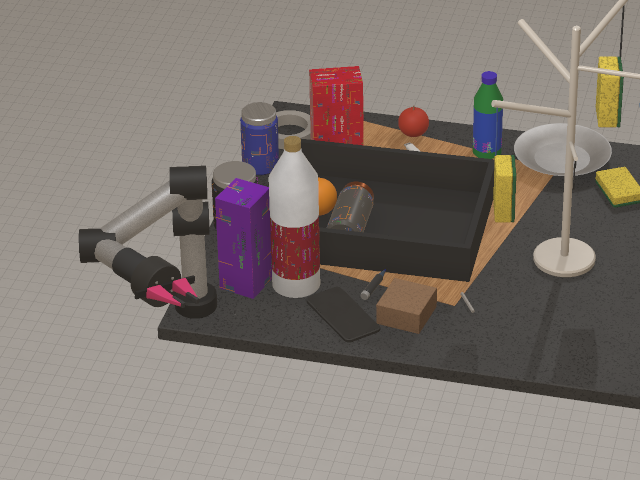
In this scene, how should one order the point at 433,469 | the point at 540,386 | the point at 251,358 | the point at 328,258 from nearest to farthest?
the point at 540,386 → the point at 328,258 → the point at 433,469 → the point at 251,358

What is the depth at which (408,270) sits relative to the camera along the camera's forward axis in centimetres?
428.3

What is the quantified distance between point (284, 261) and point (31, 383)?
1.273m

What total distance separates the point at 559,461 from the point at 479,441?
0.183m

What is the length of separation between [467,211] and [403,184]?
0.501ft

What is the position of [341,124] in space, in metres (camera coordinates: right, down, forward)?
(0.042, -0.225, 4.545)

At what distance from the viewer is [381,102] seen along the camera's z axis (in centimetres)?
625.1

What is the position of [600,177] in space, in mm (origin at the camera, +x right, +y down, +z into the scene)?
(541, -120, 4501)

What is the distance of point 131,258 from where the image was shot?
3.940 m

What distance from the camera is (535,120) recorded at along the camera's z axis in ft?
20.224

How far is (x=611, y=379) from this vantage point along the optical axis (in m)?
4.030

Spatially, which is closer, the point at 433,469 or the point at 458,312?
the point at 458,312

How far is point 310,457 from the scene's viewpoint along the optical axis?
5.062m

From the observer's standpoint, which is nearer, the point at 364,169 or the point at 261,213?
the point at 261,213

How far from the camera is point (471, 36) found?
652.9 cm

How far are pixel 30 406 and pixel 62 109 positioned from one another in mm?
1256

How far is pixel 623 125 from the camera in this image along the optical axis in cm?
613.7

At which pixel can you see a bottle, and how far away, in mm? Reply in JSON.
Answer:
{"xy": [294, 223], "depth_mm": 4145}
